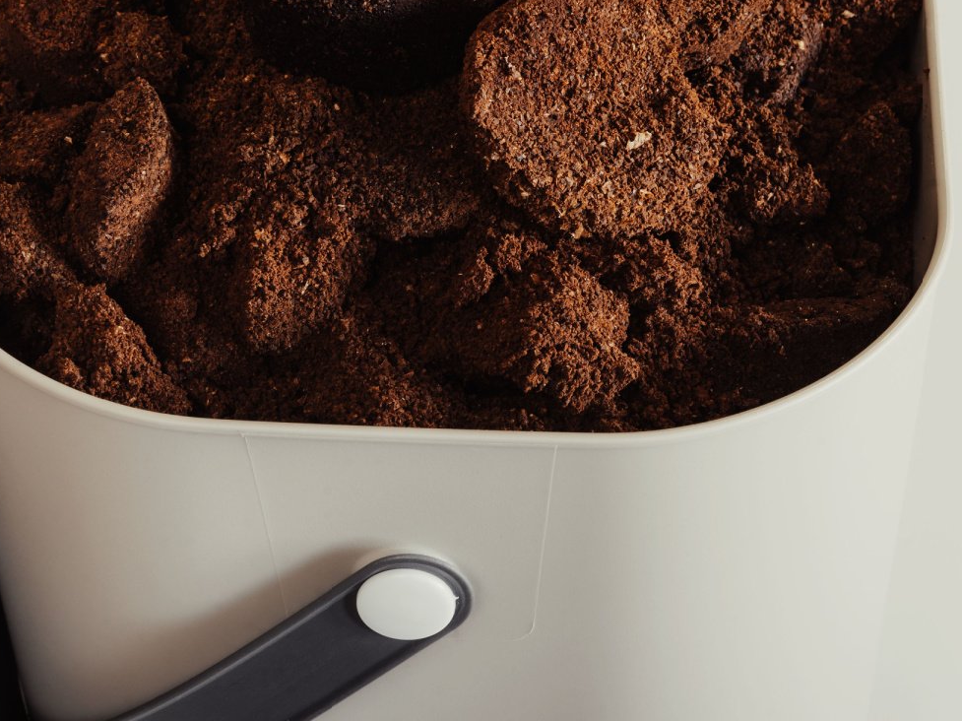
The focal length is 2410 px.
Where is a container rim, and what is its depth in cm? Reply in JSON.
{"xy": [430, 437], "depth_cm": 44.3}
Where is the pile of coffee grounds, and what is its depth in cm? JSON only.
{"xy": [432, 72], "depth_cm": 49.9}
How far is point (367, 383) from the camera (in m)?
0.469
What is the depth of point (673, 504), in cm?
46.0
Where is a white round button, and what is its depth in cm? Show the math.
Location: (406, 603)
Edge pixels: (357, 602), (454, 605)
Span in pixels = √((454 − 357)² + (605 − 602)²) = 97 px
Real span ≈ 1.9 cm
Depth = focal length × real span / span in pixels = 2410 × 1.9 / 97 = 47.2 cm
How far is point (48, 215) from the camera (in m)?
0.499
